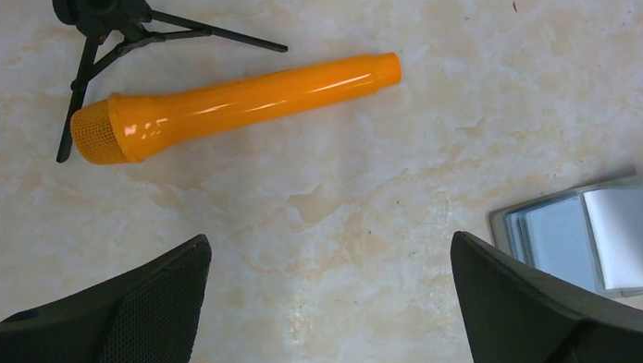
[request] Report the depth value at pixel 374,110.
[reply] 32.6 cm
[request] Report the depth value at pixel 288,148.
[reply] 32.0 cm
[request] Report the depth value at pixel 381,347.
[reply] 32.8 cm
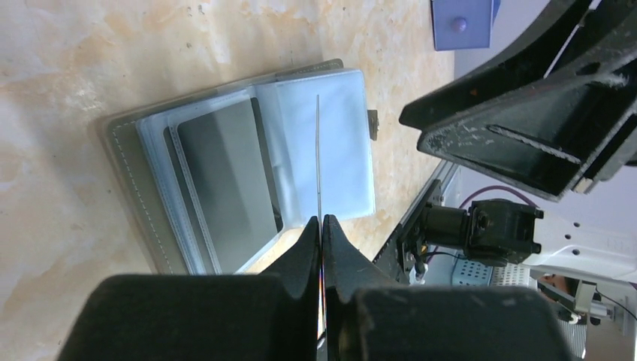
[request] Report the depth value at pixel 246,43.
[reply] 18.2 cm
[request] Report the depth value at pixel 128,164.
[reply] 13.2 cm
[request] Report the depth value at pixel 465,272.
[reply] 79.9 cm
